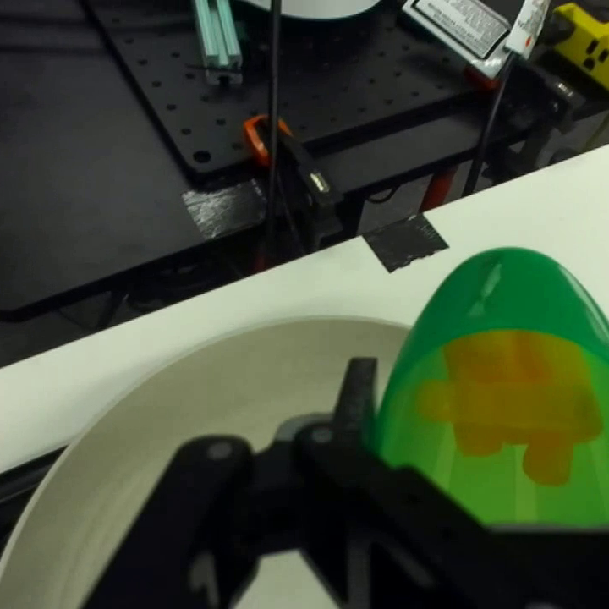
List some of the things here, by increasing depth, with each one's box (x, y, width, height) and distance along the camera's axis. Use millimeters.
- orange black clamp: [244, 115, 99, 94]; 365 mm
- black perforated metal board: [85, 0, 389, 181]; 465 mm

